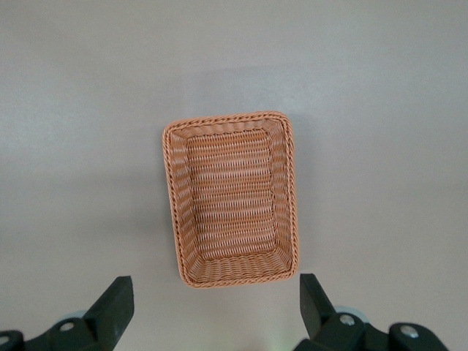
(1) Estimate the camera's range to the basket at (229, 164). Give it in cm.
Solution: 60.0 cm
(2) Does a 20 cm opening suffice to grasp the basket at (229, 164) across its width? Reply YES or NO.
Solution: NO
